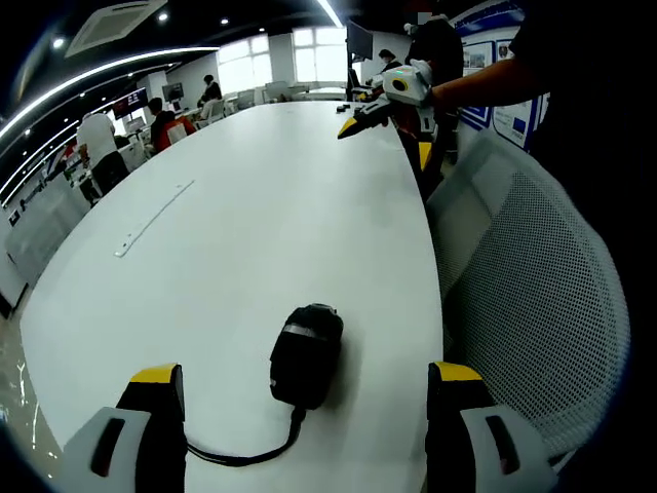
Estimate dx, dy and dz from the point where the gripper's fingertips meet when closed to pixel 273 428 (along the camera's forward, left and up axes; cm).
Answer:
(4.8, 4.6, -10.8)

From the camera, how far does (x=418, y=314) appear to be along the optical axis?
0.780ft

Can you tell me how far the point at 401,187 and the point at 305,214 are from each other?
0.735 ft

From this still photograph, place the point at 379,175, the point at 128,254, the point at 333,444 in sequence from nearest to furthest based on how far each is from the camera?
the point at 333,444, the point at 128,254, the point at 379,175

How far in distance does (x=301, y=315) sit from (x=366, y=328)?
0.11 meters

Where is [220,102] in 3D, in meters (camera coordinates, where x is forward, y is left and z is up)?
(2.769, 1.669, 2.723)

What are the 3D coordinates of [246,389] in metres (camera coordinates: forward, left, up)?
(0.191, 0.073, -0.137)

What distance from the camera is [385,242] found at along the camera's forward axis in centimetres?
31.8

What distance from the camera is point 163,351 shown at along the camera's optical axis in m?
0.21

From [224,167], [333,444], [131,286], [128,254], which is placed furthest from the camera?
[224,167]

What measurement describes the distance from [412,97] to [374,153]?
30.9 centimetres

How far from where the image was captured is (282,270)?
0.29 metres

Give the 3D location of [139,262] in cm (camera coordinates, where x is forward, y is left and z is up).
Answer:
(31.9, 34.4, -0.6)

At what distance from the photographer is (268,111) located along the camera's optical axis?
1151 mm

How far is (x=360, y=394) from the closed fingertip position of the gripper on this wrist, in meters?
0.11

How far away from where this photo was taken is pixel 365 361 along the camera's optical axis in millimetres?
209

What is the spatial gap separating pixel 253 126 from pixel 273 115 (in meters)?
0.25

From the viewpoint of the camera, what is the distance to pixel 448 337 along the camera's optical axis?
232 mm

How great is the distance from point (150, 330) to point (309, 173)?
1.467 feet

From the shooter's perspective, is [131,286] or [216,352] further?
[131,286]

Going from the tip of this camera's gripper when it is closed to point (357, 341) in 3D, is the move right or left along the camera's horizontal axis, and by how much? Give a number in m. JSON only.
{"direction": "right", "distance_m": 0.041}

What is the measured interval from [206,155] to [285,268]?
638 mm

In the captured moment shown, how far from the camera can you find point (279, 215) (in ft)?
1.23

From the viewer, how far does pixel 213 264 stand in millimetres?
307

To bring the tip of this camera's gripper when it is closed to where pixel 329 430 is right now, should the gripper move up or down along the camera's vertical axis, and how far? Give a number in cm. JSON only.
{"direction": "down", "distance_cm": 10.6}

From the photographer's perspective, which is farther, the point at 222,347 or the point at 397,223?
the point at 397,223

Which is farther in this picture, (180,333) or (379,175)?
(379,175)
